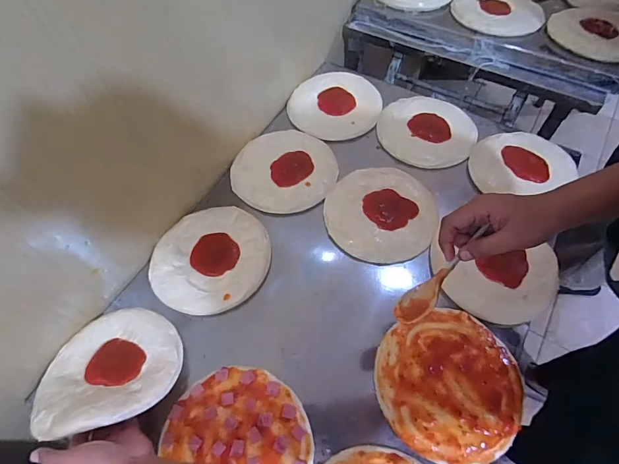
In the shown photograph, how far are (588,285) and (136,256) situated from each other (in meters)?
1.382

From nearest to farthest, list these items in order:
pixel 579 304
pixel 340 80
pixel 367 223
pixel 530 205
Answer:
1. pixel 530 205
2. pixel 367 223
3. pixel 340 80
4. pixel 579 304

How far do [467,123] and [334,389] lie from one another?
0.763m

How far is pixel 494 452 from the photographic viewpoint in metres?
0.483

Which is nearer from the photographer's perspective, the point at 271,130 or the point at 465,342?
the point at 465,342

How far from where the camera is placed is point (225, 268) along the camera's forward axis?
0.618 m

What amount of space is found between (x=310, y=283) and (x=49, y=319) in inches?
27.87

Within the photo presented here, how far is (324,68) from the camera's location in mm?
911

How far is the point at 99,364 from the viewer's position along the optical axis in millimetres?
533

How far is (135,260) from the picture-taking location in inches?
24.83

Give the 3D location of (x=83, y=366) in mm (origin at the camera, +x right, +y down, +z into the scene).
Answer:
(-326, 194, 539)

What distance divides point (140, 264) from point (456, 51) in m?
0.803

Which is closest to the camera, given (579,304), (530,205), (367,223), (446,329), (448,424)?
(530,205)

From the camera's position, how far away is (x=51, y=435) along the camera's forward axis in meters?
0.441

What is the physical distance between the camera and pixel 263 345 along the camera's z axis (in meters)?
1.042

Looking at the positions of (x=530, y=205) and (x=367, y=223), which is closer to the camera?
(x=530, y=205)

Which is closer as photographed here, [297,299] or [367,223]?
[367,223]

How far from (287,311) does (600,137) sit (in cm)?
164.8

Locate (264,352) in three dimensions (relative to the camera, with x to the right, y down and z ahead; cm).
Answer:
(-12.6, 33.6, 103.6)

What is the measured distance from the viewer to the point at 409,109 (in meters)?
0.811

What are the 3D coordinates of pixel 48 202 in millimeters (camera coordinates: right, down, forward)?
(-316, -35, 452)

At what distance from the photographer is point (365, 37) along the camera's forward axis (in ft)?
3.018

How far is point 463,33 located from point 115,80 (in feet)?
2.436
